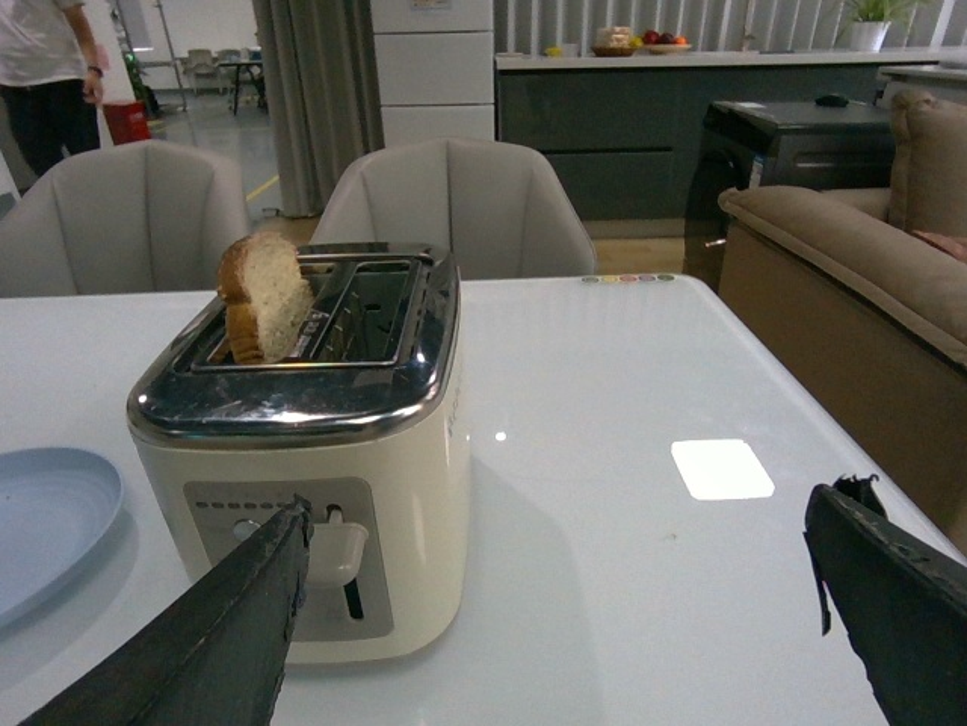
Say how far the tool tip is from the toaster located at column 304, row 439. In inches, please.
=> 6.8
Verify: TCP axis passes within 2 inches of the bread located at column 265, row 295.
=> No
Estimate how far from the lens the bread located at column 265, row 295 is. In inches, please.
=> 13.6
